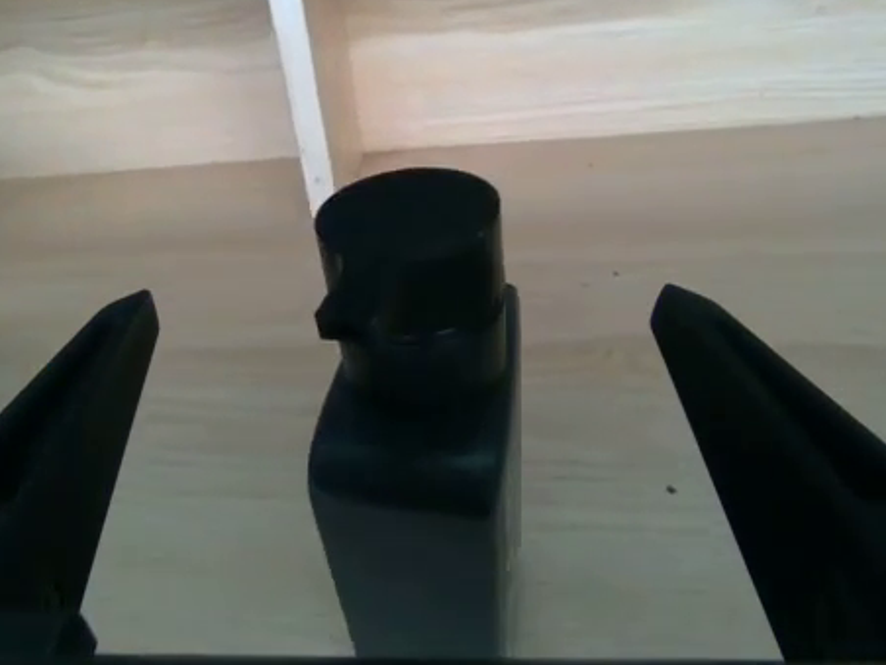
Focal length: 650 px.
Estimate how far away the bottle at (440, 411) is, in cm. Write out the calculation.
True size ≈ 3.7 cm
Endpoints: (322, 411), (518, 411)
Size in pixels = 518 − 322 = 196 px
Depth = focal length × true size / size in pixels = 650 × 3.7 / 196 = 12.3 cm
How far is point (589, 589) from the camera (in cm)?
19.9
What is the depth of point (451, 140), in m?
0.427
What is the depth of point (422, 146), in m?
0.434
